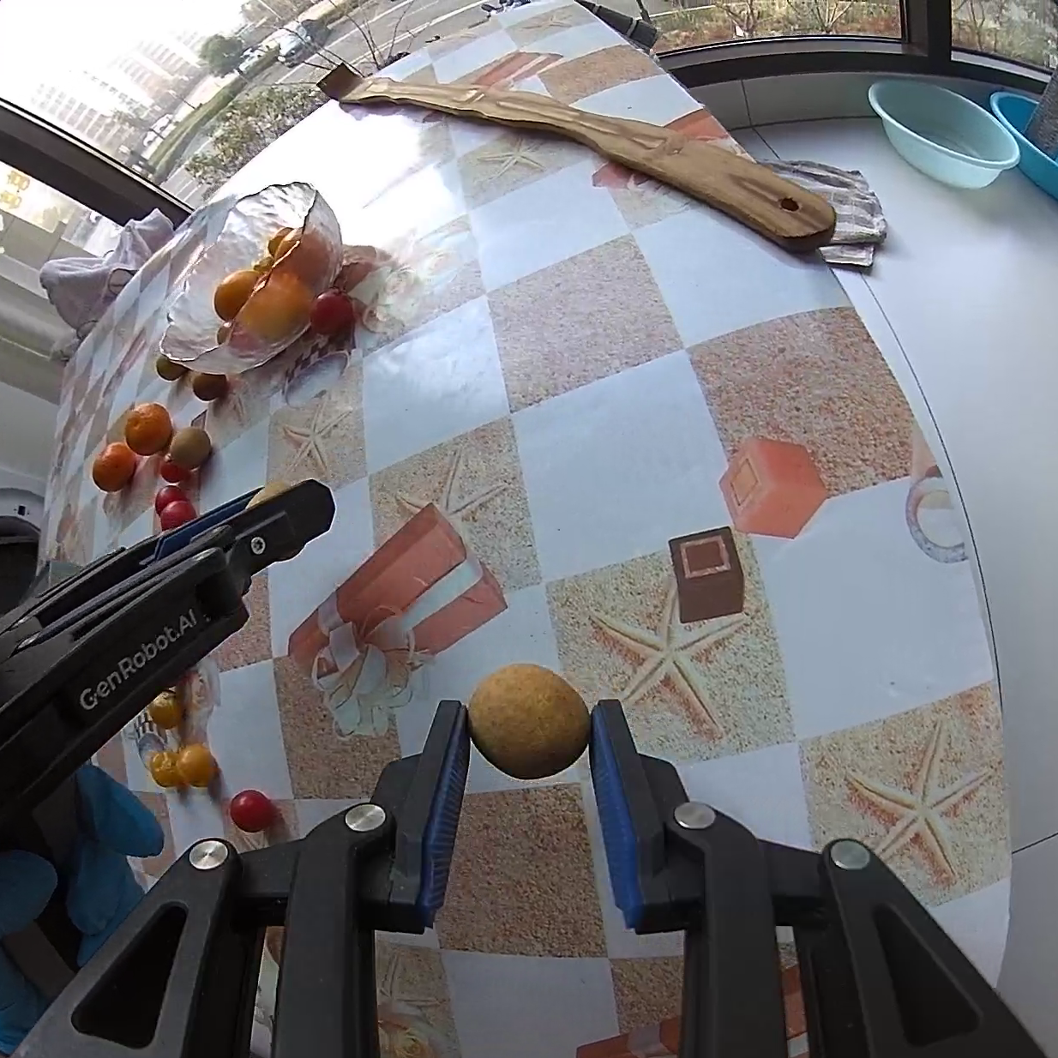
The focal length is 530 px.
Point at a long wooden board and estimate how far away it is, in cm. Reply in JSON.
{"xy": [789, 214], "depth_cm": 13.7}
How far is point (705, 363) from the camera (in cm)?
15.4
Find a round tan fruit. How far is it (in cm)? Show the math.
Pixel: (532, 725)
Edges: (485, 678), (571, 764)
Apparent size = √((571 - 485)² + (764 - 678)²) = 122 px
Real size ≈ 2.7 cm
Distance = focal length × real size / apparent size = 530 × 2.7 / 122 = 11.7 cm
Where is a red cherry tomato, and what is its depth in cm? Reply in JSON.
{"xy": [250, 810], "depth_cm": 19.6}
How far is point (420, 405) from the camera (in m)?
0.20
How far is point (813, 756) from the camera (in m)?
0.12
